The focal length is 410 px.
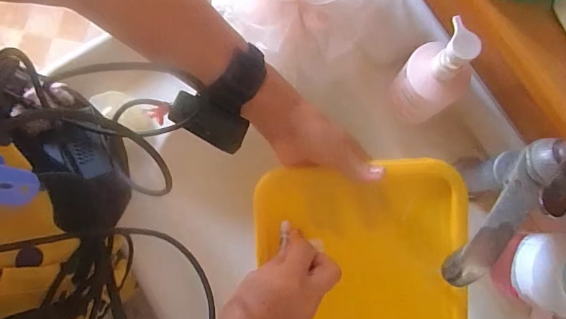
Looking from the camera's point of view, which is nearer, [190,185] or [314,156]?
[314,156]

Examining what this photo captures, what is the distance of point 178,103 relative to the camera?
0.364 m

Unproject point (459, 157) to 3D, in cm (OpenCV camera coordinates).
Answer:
(22.8, -0.3, 52.0)

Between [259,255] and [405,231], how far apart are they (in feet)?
0.593

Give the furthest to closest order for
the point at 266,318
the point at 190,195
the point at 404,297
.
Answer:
the point at 190,195, the point at 404,297, the point at 266,318

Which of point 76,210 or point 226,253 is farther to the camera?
point 226,253

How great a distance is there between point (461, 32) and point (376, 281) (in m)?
0.297

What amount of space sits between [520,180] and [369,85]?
0.753 feet

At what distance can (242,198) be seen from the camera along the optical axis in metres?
0.533

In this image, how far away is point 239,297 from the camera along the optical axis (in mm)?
366

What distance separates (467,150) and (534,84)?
27.5 cm

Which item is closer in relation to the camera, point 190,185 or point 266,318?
point 266,318

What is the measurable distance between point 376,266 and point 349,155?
172mm

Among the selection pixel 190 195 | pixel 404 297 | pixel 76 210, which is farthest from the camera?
pixel 190 195

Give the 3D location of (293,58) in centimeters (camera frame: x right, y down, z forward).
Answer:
(1.3, -12.2, 48.9)

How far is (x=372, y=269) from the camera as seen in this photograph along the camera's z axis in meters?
0.497

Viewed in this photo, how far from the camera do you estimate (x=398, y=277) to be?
48.4 centimetres

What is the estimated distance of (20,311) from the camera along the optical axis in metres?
0.293

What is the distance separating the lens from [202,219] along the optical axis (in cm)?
52.3

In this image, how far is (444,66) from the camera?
39.1cm

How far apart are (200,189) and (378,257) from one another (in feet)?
0.793

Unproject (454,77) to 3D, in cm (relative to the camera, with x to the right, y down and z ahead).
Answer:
(17.7, -8.5, 41.4)

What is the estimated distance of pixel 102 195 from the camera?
0.404 m
